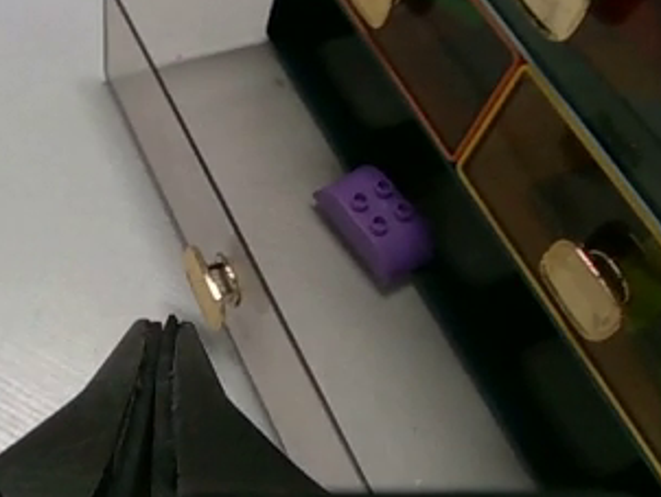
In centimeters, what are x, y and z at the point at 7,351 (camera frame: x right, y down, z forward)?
(-15.2, 4.9, 38.7)

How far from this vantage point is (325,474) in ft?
1.258

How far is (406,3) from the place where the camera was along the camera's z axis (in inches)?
15.42

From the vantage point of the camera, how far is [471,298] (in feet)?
1.405

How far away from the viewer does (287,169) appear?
18.91 inches

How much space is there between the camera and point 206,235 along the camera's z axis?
40.5 cm

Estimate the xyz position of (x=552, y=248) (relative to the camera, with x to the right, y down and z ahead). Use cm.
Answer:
(8.2, 0.0, 33.8)

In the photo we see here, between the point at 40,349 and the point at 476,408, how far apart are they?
214 mm

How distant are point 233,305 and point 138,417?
0.958ft

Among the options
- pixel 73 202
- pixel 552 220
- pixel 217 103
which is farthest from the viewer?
pixel 217 103

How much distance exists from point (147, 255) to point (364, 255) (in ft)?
0.366

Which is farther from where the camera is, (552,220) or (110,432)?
(552,220)

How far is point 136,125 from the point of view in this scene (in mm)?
457

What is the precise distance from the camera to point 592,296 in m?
0.327

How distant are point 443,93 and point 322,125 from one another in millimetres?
119

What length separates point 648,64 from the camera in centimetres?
29.2

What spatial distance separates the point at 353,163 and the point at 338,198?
0.041 m

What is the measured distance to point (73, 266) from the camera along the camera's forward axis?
0.418m

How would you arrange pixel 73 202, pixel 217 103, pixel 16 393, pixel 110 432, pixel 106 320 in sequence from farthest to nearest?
pixel 217 103 > pixel 73 202 > pixel 106 320 > pixel 16 393 > pixel 110 432

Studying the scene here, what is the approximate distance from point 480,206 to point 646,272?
3.45 inches

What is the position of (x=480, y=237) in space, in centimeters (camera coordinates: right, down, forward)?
(6.7, -0.5, 40.5)

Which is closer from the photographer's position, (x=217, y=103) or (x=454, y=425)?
(x=454, y=425)

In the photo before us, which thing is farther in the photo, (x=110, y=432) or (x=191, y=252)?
(x=191, y=252)
